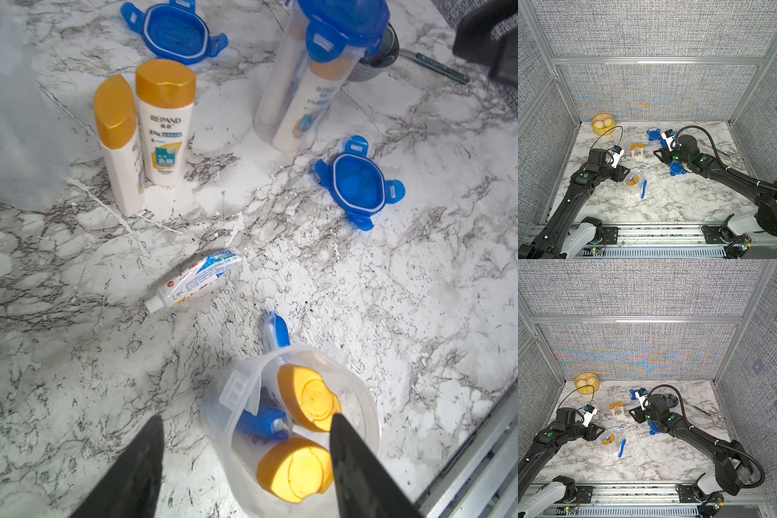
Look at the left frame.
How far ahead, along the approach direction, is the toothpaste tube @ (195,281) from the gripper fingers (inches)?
The toothpaste tube @ (195,281): 6.7 in.
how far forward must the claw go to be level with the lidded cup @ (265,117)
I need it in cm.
29.6 cm forward.
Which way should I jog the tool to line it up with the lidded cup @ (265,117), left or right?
Confirmed: right.
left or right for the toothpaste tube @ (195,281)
My answer: left.
